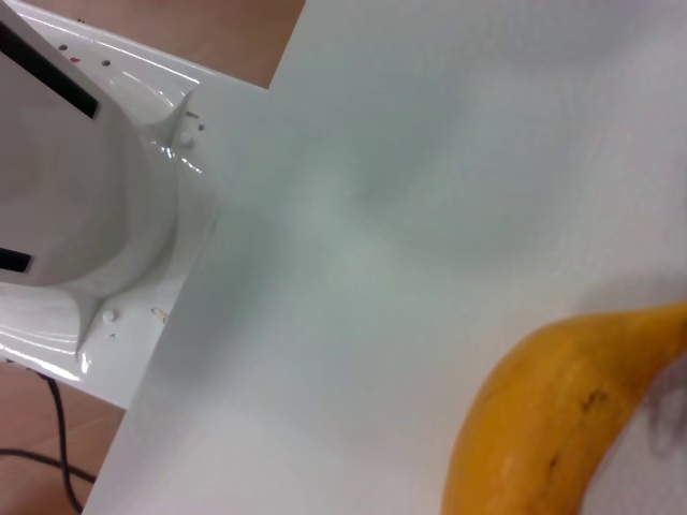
The distance from the camera to the point at (x=295, y=277) comes out to 21.9 cm.
The z-distance from the camera to the point at (x=524, y=26) is 22.5 cm.
The estimated distance from the point at (x=391, y=400) to the point at (x=295, y=277) is 5.2 cm.
The estimated depth of the point at (x=305, y=210) from the camera is 22.2 cm.
The image puts the point at (x=417, y=226) at a depth of 21.9 cm.
The camera is separated from the point at (x=422, y=27) by 22.8 cm.
